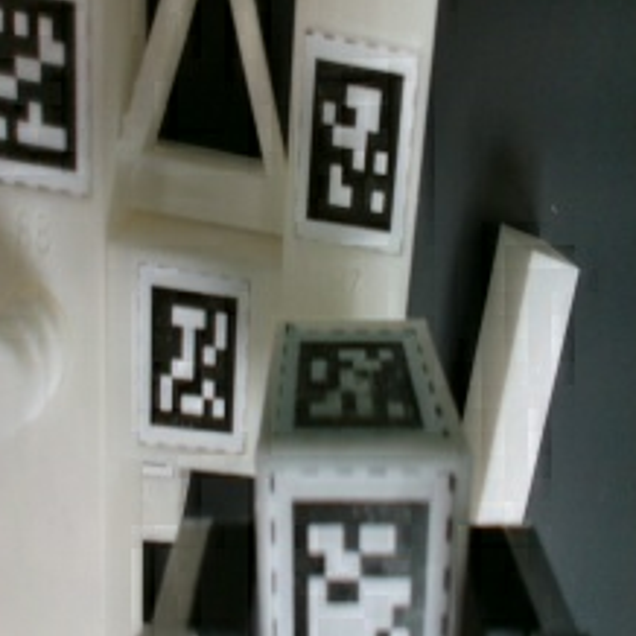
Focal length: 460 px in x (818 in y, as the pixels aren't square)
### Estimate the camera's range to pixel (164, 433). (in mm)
That's 108 millimeters.

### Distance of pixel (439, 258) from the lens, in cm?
About 21.1 centimeters from the camera.

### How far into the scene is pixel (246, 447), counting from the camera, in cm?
The camera is 11.0 centimeters from pixel (246, 447).

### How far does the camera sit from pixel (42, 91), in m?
Around 0.095 meters.

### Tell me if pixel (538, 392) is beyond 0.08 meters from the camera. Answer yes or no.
yes

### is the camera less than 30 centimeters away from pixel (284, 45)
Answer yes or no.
yes

